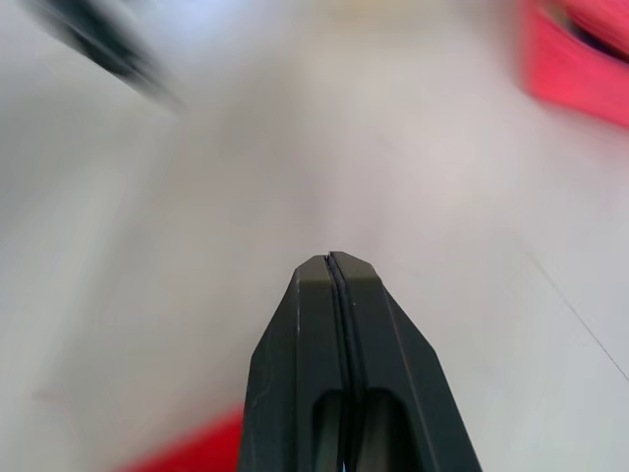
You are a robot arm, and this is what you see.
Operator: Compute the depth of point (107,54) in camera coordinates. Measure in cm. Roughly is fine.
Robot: 13 cm
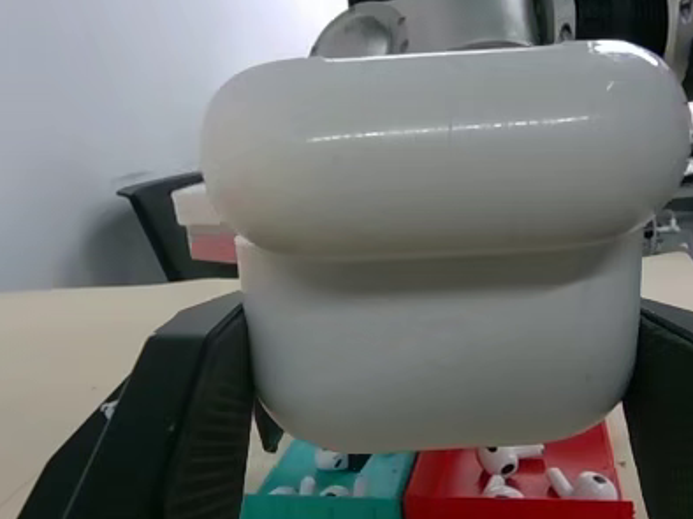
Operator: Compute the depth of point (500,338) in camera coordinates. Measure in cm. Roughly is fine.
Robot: 8 cm
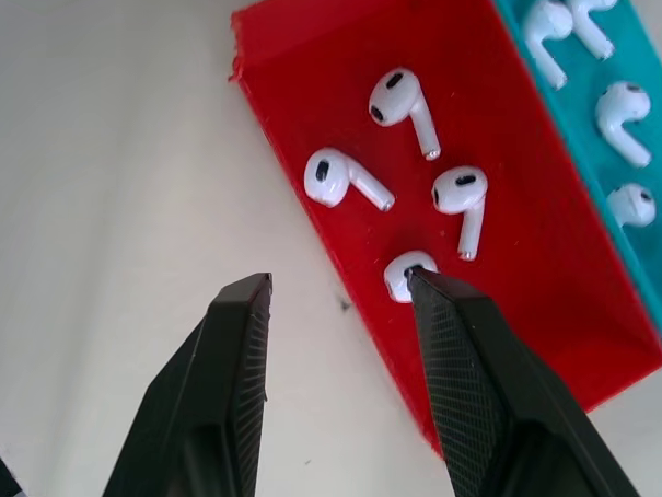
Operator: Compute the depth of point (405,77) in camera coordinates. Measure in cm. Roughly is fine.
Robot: 15 cm
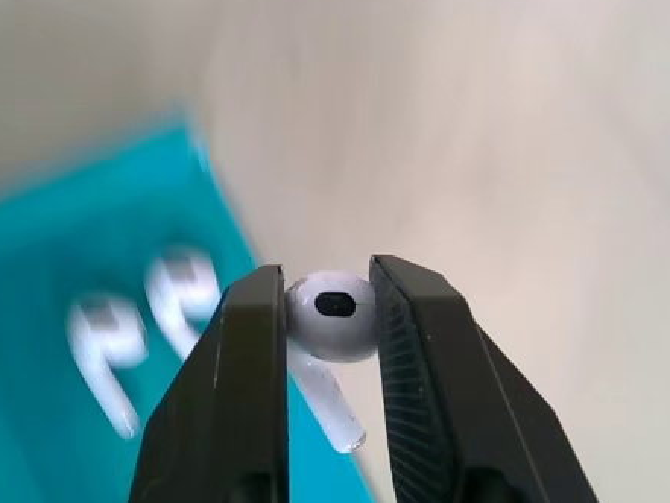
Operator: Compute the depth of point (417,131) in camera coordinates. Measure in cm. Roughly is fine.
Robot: 19 cm
